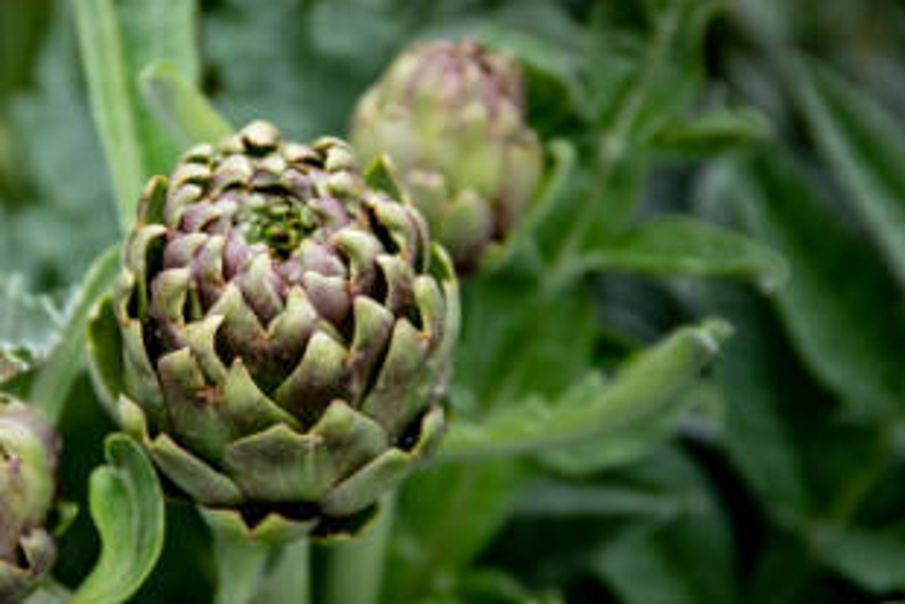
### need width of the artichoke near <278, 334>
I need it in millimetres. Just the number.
85

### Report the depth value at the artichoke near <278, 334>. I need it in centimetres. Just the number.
57.1

